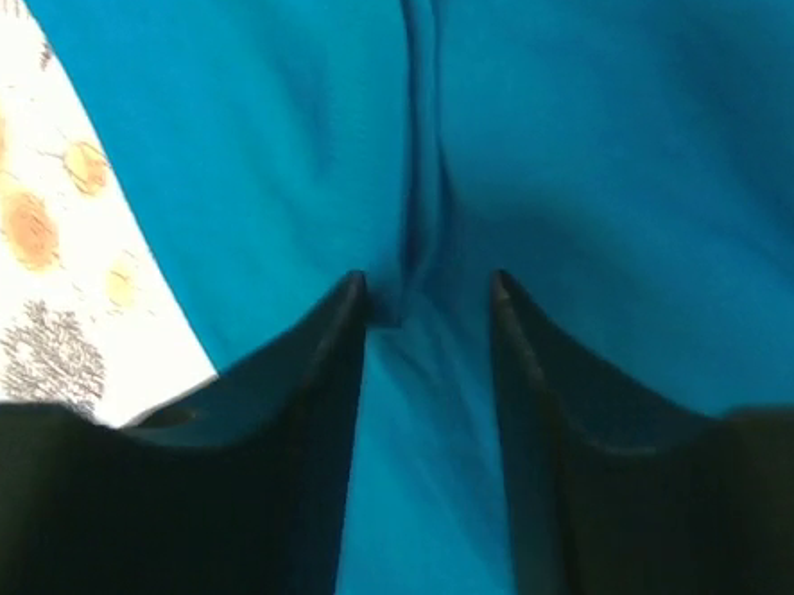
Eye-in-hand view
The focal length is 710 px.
### What's the forward offset of the teal cloth located at x=425, y=22 from the fingertips along the tool axis? Tell me briefly.
About 3.8 centimeters along the axis.

